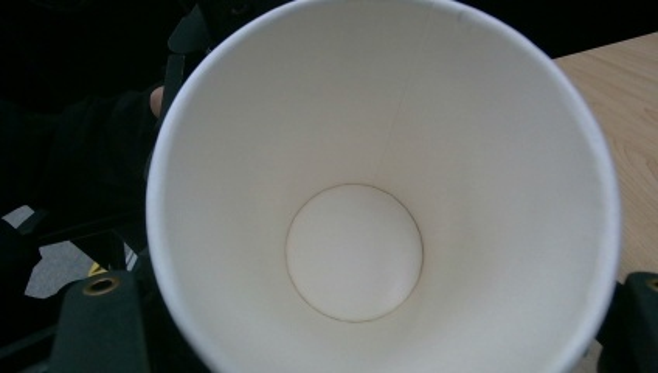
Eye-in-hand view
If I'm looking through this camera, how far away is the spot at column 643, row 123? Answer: 32 cm
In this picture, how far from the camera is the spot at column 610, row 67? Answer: 41 cm
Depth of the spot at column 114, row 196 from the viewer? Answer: 35 cm
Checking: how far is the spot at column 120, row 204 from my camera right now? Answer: 35 cm
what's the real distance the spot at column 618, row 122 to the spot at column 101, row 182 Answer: 51 cm
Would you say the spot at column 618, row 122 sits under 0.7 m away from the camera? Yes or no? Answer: yes
